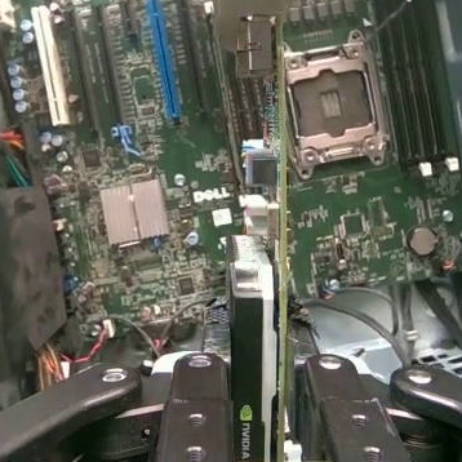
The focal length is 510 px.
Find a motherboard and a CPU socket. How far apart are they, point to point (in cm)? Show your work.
Motherboard: at (145, 110), depth ~ 37.5 cm
CPU socket: at (340, 123), depth ~ 37.8 cm
Offset in the image plane ~ 14.5 cm
Depth offset = 37.8 - 37.5 = 0.3 cm
Distance = sqrt(offset in the image plane**2 + depth offset**2) = sqrt(14.5**2 + 0.3**2) = 14.5 cm
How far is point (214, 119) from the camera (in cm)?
37.8
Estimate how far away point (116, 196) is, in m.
0.370
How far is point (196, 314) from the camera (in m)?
0.381
